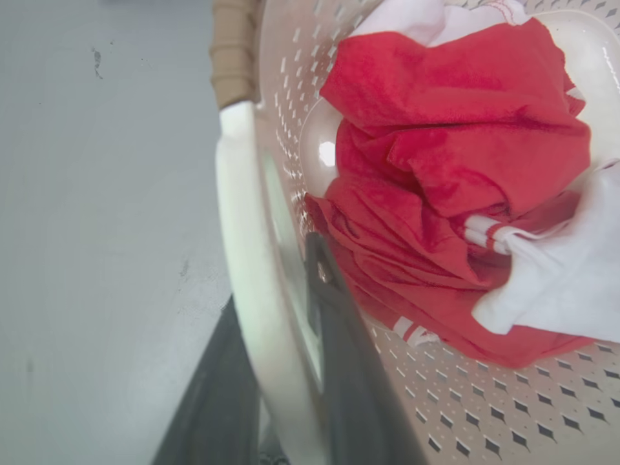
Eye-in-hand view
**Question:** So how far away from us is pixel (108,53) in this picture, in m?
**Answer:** ~0.398 metres

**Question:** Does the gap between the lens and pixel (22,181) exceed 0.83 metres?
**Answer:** no

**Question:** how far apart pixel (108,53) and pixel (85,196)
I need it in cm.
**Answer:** ~19.3 centimetres

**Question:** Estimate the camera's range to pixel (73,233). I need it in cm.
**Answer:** ~39.6 centimetres

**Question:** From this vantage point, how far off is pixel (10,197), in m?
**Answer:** ~0.402 metres

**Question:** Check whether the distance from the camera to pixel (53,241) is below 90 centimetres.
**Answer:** yes

